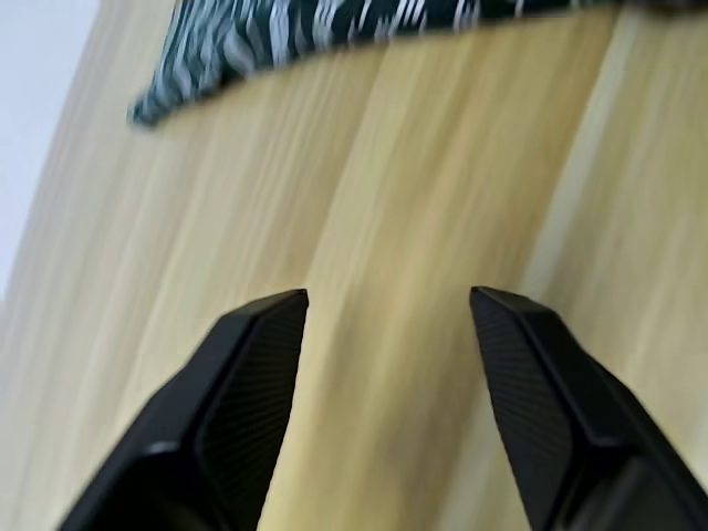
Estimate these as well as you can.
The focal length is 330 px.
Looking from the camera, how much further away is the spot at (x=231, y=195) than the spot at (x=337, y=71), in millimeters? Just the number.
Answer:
30
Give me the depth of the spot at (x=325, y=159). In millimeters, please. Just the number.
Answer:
167
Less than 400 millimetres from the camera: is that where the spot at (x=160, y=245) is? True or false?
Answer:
True
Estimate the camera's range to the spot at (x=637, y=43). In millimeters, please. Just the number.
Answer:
107
